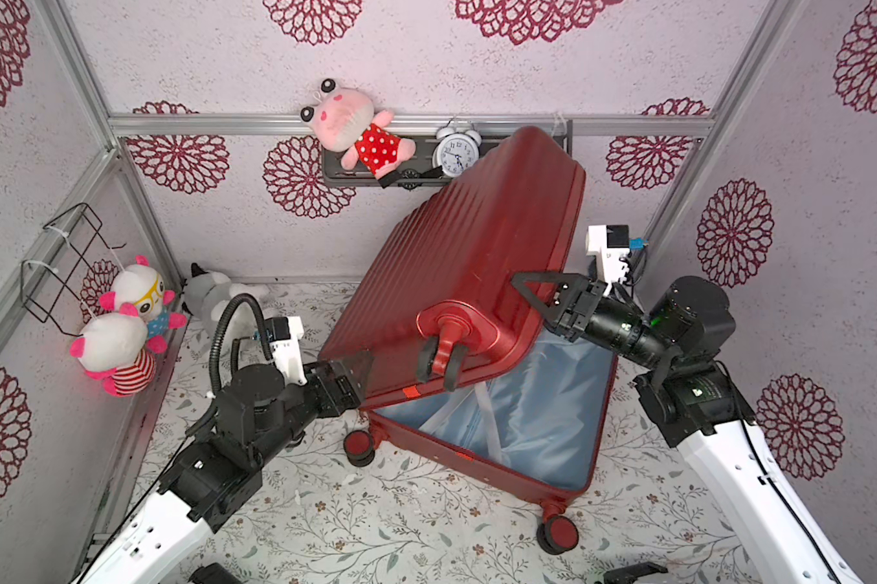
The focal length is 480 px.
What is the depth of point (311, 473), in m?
0.914
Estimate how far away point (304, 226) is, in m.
1.156
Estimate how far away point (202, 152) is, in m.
1.008
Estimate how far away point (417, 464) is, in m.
0.927
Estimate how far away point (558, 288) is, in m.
0.609
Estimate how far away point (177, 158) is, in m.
1.019
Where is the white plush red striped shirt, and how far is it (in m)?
(109, 346), 0.867 m
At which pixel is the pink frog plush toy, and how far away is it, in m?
(351, 125), 0.849 m
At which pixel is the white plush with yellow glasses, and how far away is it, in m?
(137, 290), 0.952 m
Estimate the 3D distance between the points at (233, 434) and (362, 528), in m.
0.440
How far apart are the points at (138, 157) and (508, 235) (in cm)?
82.0
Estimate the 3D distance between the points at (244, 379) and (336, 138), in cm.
52.1
